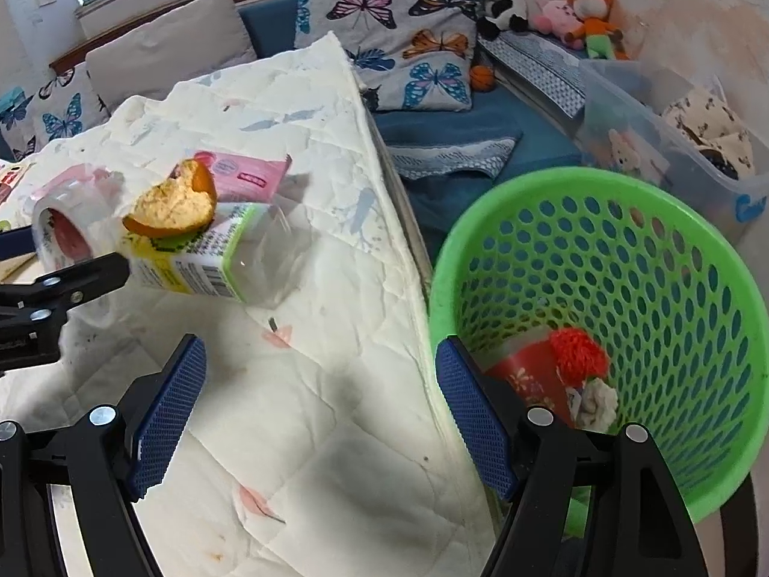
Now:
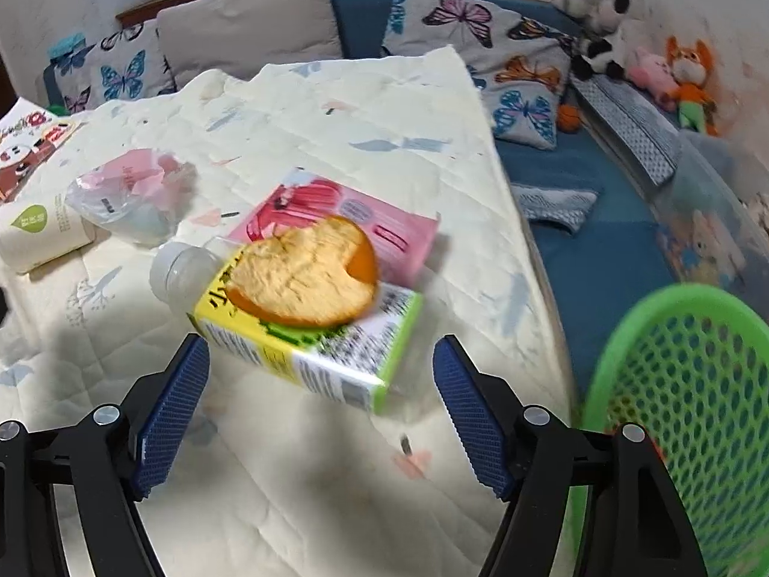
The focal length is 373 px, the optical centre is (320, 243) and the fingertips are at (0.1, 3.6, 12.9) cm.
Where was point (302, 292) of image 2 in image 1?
[176, 218]
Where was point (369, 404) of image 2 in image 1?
[227, 283]
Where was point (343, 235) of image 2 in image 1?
[191, 170]
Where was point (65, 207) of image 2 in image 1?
[23, 216]
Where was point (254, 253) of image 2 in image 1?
[144, 200]
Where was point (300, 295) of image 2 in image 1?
[175, 220]
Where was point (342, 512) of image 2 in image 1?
[224, 382]
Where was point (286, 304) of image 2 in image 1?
[164, 226]
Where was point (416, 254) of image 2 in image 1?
[272, 187]
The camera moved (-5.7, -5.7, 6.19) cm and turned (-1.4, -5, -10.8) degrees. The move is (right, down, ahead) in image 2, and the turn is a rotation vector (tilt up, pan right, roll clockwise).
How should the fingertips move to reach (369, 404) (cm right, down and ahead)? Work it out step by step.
Match in image 1: (227, 283)
Lens distortion: too large to triangulate
Depth by eye ≈ 14.4 cm
Right of the camera ≈ 2.0 cm
Down from the camera ≈ 6.7 cm
Offset = (right, down, depth) - fingertips = (2.0, 6.7, 14.4) - (0.1, 3.6, 12.9) = (1.9, 3.1, 1.5) cm
Between the fingers? no
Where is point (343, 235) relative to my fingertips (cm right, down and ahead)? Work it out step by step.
Match in image 1: (191, 170)
Lens distortion: too large to triangulate
Depth by eye ≈ 14.7 cm
Right of the camera = (x - centre x) · depth / focal length = (343 - 320) · 14.7 / 373 = 0.9 cm
Down from the camera = (y - centre y) · depth / focal length = (235 - 243) · 14.7 / 373 = -0.3 cm
Offset = (right, down, depth) - fingertips = (0.9, -0.3, 14.7) - (0.1, 3.6, 12.9) = (0.8, -3.9, 1.8) cm
Between the fingers? no
